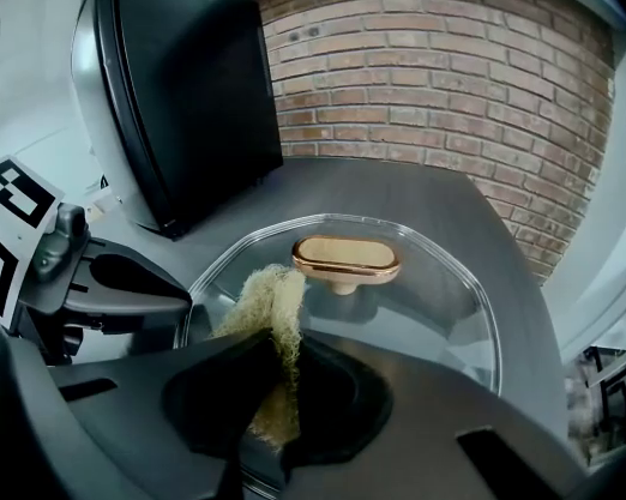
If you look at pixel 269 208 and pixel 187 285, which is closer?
pixel 187 285

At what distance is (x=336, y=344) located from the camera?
0.082 meters

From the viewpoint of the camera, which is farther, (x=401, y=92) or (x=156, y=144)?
(x=401, y=92)

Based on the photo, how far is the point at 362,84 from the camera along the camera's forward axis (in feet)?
1.417

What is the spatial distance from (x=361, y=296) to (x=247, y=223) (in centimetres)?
21.8

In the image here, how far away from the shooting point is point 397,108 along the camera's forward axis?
1.460ft

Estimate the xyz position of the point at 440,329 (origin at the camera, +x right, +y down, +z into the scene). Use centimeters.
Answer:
(11.6, 7.1, 14.4)

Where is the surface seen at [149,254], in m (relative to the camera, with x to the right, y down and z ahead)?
(-0.280, 0.013, 0.236)

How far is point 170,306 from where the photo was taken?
117 millimetres

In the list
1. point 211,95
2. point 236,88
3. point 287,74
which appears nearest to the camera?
point 211,95

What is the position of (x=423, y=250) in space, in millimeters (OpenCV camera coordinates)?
(145, 1, 223)

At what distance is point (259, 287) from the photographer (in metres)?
0.120

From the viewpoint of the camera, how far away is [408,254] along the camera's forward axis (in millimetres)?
217

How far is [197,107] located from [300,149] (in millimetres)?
477

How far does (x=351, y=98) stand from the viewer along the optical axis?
47.2 cm

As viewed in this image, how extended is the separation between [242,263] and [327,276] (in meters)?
0.138

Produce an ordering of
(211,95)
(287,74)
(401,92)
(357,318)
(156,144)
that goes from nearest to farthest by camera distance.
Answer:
(357,318), (156,144), (211,95), (401,92), (287,74)

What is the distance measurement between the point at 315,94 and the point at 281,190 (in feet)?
1.342

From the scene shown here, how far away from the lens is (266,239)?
25.3 centimetres

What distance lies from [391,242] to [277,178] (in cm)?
36.8

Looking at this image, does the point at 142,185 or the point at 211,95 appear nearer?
the point at 142,185

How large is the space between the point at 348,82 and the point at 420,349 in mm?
677

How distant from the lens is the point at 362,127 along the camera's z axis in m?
0.520
